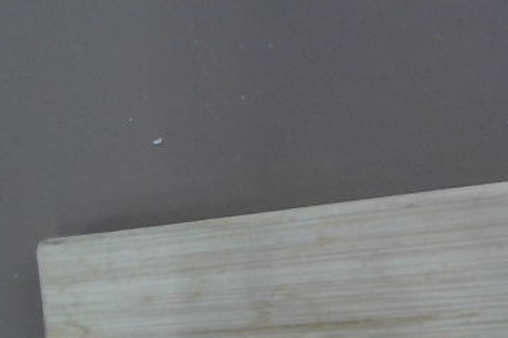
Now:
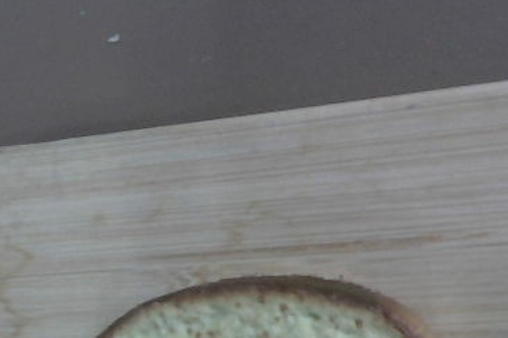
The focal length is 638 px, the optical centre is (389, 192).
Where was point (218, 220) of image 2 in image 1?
[249, 300]
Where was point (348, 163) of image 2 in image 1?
[358, 253]
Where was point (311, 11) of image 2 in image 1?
[325, 119]
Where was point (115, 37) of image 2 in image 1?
[158, 140]
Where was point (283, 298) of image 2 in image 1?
out of view
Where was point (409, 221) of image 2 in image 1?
[410, 302]
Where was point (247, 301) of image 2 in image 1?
out of view
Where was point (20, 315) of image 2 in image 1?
out of view
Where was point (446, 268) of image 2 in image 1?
out of view
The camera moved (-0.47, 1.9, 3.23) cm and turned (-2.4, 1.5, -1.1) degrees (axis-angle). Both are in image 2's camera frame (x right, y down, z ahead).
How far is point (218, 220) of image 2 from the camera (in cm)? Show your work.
Match in image 1: (249, 300)
Lens distortion: small
With the camera's turn undone = (249, 300) rotated by (2.4, -1.5, 1.1) degrees = (231, 270)
Disparity in y = 270 − 220 = 50 px
Pixels from centre = 270 − 192 = 78 px
Depth = (focal length × move down − pixels from centre × move ahead) / disparity = (638 × 1.9 − 78 × 3.23) / 50 = (1212.2 − 251.94) / 50 = 960.26 / 50 = 19.2 cm
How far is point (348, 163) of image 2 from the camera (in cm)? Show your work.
Match in image 1: (358, 253)
Lens distortion: small
With the camera's turn undone = (358, 253) rotated by (2.4, -1.5, 1.1) degrees = (340, 225)
Disparity in y = 225 − 163 = 62 px
Pixels from centre = 225 − 192 = 33 px
Depth = (focal length × move down − pixels from centre × move ahead) / disparity = (638 × 1.9 − 33 × 3.23) / 62 = (1212.2 − 106.59) / 62 = 1105.61 / 62 = 17.8 cm
